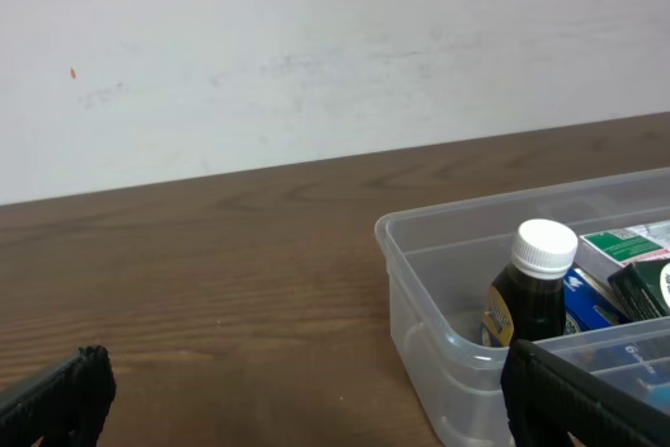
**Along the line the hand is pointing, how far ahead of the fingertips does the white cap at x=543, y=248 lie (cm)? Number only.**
11.3

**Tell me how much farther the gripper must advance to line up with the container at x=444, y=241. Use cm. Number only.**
19.0

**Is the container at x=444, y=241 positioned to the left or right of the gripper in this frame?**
right

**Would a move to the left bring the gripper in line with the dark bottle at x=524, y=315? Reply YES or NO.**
NO

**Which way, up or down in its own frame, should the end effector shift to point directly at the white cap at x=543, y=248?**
down

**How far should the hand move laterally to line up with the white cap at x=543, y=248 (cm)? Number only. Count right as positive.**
+12.7

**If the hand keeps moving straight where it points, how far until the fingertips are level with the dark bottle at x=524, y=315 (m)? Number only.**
0.112

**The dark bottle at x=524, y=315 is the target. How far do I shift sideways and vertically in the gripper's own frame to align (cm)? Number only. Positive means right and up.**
(+12.7, -7.7)

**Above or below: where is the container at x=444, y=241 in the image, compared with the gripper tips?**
above

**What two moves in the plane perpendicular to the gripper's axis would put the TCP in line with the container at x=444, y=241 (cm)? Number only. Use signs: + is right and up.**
(+10.7, -7.4)

